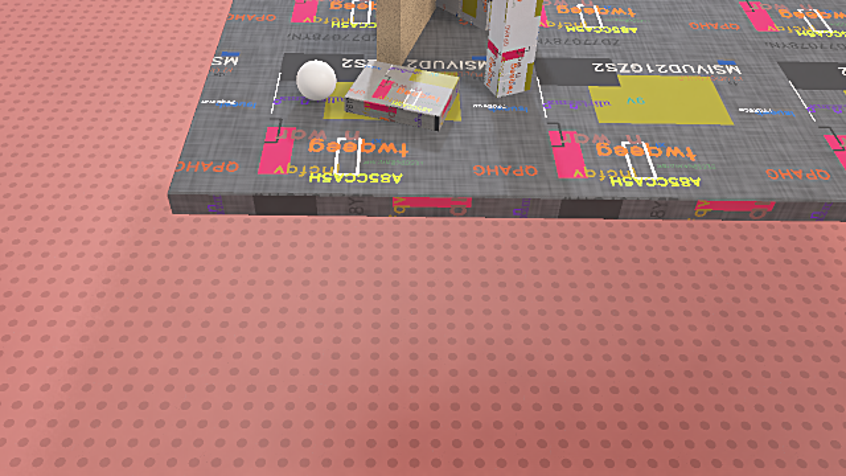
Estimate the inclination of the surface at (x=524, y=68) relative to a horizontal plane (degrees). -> 90 degrees
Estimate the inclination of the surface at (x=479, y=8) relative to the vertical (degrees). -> 0 degrees
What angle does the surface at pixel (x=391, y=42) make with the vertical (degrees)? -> 0 degrees
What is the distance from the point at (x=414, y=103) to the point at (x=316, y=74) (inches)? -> 4in
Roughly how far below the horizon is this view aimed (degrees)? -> 45 degrees
